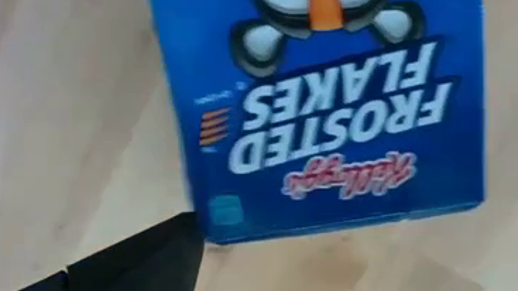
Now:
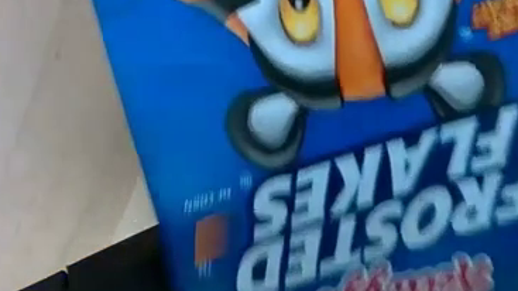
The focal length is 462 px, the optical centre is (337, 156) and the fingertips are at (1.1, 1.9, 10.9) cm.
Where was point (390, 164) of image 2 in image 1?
[343, 80]
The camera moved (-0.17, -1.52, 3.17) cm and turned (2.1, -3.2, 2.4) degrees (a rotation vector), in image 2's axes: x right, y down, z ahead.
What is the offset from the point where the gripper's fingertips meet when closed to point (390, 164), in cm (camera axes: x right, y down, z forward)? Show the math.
In image 1: (343, 80)
Lens distortion: small
Corrected for the turn = (343, 80) rotated by (-2.1, 3.2, -2.4) degrees = (366, 96)
Disparity in y = 96 - 164 = -68 px
Pixels from centre = 96 - 156 = -60 px
Depth = (focal length * move down - pixels from centre * move ahead) / disparity = (462 * (-1.52) - (-60) * 3.17) / (-68) = (-702.24 - (-190.2)) / (-68) = -512.04 / (-68) = 7.5 cm
Right of the camera = (x - centre x) * depth / focal length = (390 - 337) * 7.5 / 462 = 0.9 cm
Down from the camera = (y - centre y) * depth / focal length = (164 - 156) * 7.5 / 462 = 0.1 cm
Offset = (right, down, depth) - fingertips = (0.9, 0.1, 7.5) - (1.1, 1.9, 10.9) = (-0.2, -1.8, -3.4) cm
Would closing now pinch that exact spot? no
